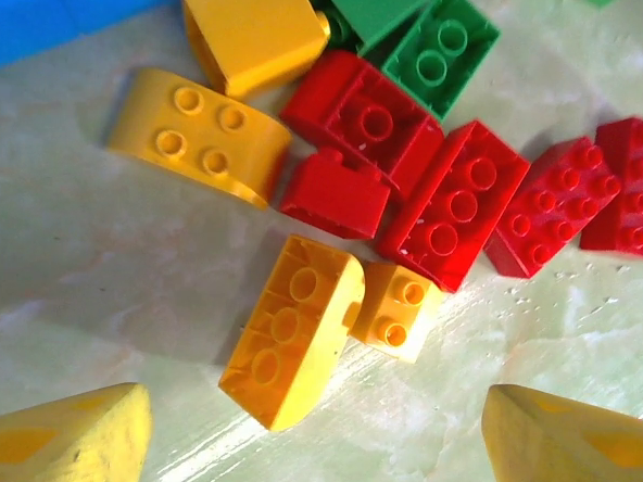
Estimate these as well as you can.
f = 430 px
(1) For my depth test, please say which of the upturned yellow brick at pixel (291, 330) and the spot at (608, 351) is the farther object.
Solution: Comparing the upturned yellow brick at pixel (291, 330) with the spot at (608, 351), the object at greater depth is the spot at (608, 351).
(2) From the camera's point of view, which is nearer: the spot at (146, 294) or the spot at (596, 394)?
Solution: Comparing the spot at (146, 294) with the spot at (596, 394), the nearer to the camera is the spot at (146, 294).
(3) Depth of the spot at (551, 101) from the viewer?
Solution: In this image, the depth of the spot at (551, 101) is roughly 8.3 in.
